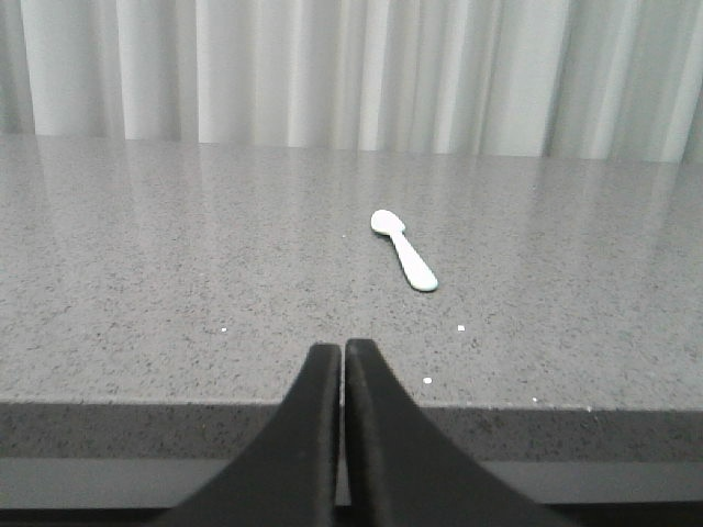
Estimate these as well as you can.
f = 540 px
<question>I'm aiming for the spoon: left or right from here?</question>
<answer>right</answer>
